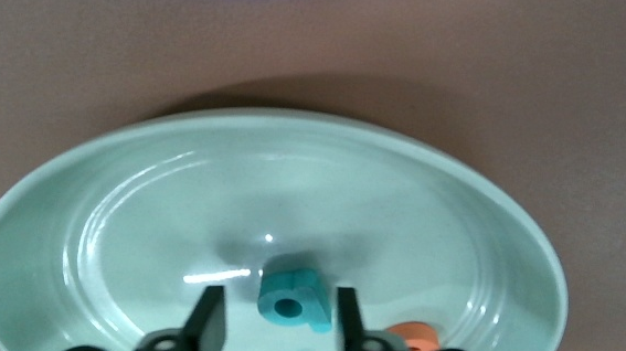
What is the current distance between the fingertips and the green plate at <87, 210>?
79 millimeters

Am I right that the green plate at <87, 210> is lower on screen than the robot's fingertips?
no

